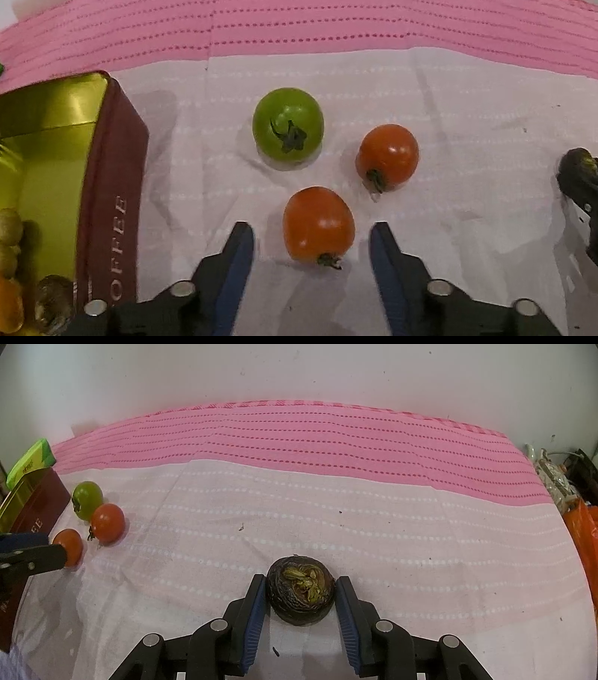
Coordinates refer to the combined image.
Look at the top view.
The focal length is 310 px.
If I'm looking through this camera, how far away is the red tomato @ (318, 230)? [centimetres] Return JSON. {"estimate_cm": 12.4}
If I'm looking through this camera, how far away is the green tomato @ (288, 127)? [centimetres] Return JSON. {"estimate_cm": 14.2}
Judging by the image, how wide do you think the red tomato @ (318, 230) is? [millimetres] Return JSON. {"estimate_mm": 32}
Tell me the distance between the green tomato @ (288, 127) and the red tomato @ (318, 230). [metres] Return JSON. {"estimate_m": 0.049}
